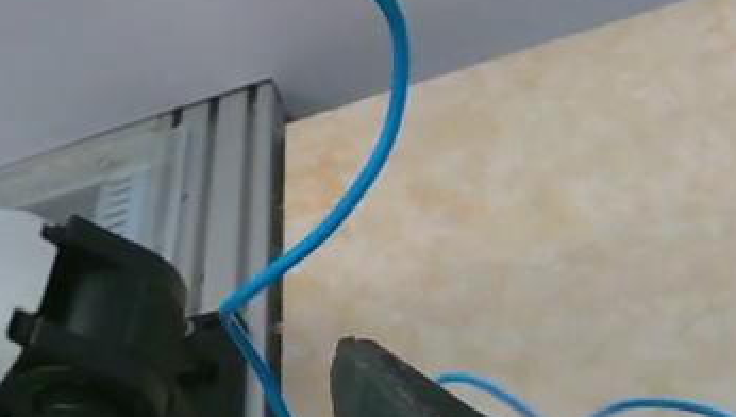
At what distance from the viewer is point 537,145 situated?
0.536 meters

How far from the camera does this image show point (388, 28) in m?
0.635

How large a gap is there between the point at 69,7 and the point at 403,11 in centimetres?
22.3

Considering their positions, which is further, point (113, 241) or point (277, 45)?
point (277, 45)

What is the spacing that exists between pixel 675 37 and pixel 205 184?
0.289 metres

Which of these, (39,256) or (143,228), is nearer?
(39,256)

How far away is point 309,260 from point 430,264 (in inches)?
2.79

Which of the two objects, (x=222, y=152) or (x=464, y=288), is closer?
(x=464, y=288)

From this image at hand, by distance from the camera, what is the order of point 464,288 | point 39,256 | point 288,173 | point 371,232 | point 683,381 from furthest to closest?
point 288,173, point 371,232, point 464,288, point 683,381, point 39,256

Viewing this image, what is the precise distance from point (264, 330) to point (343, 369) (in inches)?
14.24

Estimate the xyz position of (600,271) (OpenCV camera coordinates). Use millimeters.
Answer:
(106, 30, 466)

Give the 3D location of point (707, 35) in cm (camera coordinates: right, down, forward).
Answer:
(18.1, -9.5, 55.5)

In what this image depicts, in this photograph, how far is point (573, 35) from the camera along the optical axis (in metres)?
0.591

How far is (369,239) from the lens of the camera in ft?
1.730

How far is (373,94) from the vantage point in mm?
670

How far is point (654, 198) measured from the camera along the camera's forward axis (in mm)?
486

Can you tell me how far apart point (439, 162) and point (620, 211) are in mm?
108

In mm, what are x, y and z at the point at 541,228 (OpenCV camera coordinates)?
(84, 11, 495)

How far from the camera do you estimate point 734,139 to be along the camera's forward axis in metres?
0.496

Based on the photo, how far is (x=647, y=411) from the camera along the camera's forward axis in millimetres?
409

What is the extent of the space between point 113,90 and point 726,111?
390mm

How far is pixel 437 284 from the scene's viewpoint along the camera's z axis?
1.608 feet

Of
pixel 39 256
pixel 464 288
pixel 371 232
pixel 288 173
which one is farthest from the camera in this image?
pixel 288 173
